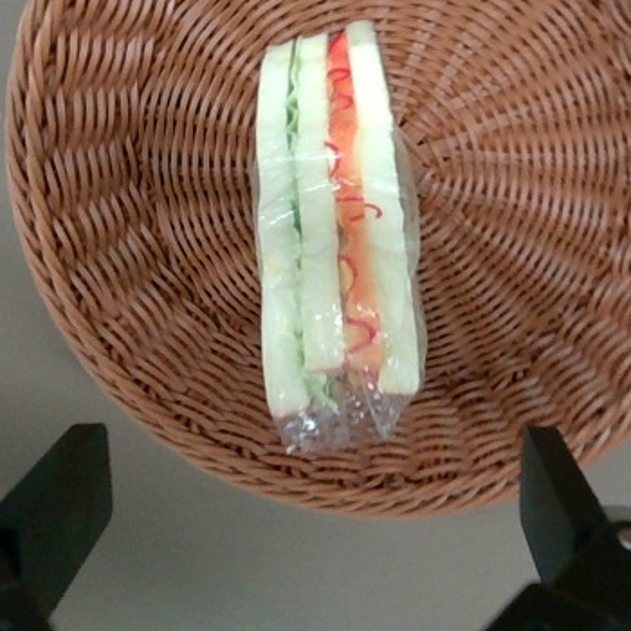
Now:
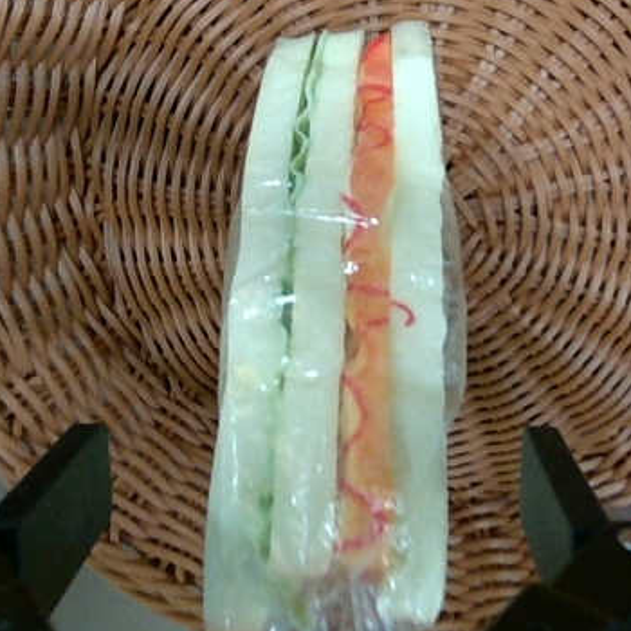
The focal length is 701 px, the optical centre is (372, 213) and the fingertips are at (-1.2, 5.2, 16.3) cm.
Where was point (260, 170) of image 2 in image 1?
[267, 134]
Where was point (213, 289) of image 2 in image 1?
[243, 240]
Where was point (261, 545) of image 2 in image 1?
[298, 356]
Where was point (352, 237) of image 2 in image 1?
[334, 167]
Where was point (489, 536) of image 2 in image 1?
[477, 402]
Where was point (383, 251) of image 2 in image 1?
[356, 173]
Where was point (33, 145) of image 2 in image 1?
[100, 149]
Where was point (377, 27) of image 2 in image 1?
[336, 29]
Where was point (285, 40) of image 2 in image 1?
[272, 47]
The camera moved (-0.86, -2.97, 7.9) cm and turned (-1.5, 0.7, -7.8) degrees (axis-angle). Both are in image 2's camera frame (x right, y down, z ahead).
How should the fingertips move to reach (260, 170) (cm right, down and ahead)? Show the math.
In image 1: (267, 134)
Lens distortion: small
Corrected for the turn = (267, 134) rotated by (1.5, -0.7, 7.8) degrees = (271, 101)
Parallax in y = 101 - 170 = -69 px
Pixels from centre = 101 - 213 = -112 px
Depth = (focal length × move down - pixels from centre × move ahead) / parallax = (701 × (-2.97) - (-112) × 7.9) / (-69) = (-2081.97 - (-884.8)) / (-69) = -1197.17 / (-69) = 17.4 cm
Right of the camera = (x - centre x) × depth / focal length = (260 - 372) × 17.4 / 701 = -2.8 cm
Down from the camera = (y - centre y) × depth / focal length = (170 - 213) × 17.4 / 701 = -1.1 cm
Offset = (right, down, depth) - fingertips = (-2.8, -1.1, 17.4) - (-1.2, 5.2, 16.3) = (-1.6, -6.3, 1.1) cm
If I closed now, would that point be between the fingertips? no
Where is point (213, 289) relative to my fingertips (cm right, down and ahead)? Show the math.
In image 1: (243, 240)
Lens distortion: small
Corrected for the turn = (243, 240) rotated by (1.5, -0.7, 7.8) degrees = (233, 203)
Parallax in y = 203 - 289 = -86 px
Pixels from centre = 203 - 213 = -10 px
Depth = (focal length × move down - pixels from centre × move ahead) / parallax = (701 × (-2.97) - (-10) × 7.9) / (-86) = (-2081.97 - (-79)) / (-86) = -2002.97 / (-86) = 23.3 cm
Right of the camera = (x - centre x) × depth / focal length = (213 - 372) × 23.3 / 701 = -5.3 cm
Down from the camera = (y - centre y) × depth / focal length = (289 - 213) × 23.3 / 701 = 2.5 cm
Offset = (right, down, depth) - fingertips = (-5.3, 2.5, 23.3) - (-1.2, 5.2, 16.3) = (-4.1, -2.7, 7.0) cm
If I closed now, would that point be between the fingertips? no
